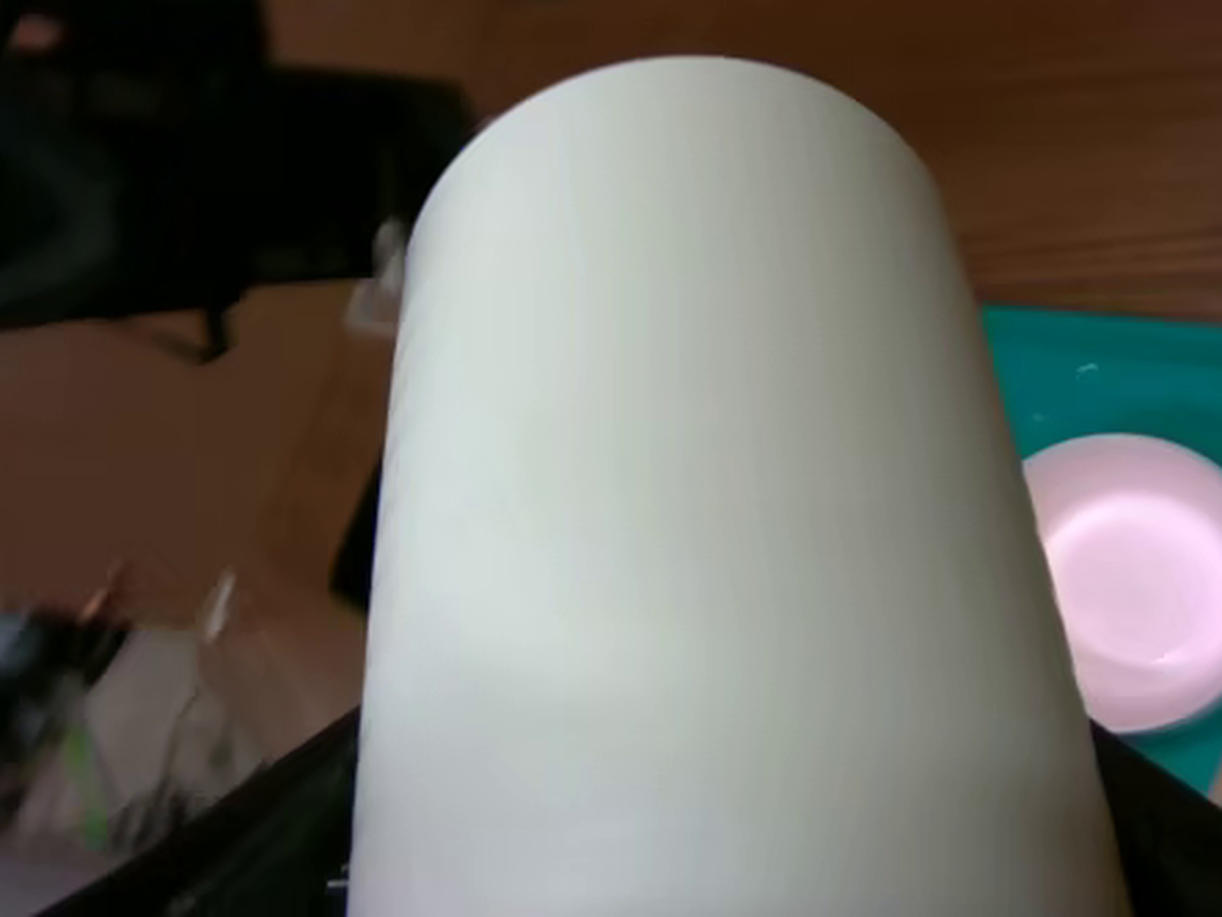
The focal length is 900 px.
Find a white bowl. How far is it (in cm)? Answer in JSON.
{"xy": [1149, 519], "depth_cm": 37.9}
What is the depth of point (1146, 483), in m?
0.382
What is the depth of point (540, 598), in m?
0.067
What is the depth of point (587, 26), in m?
0.951
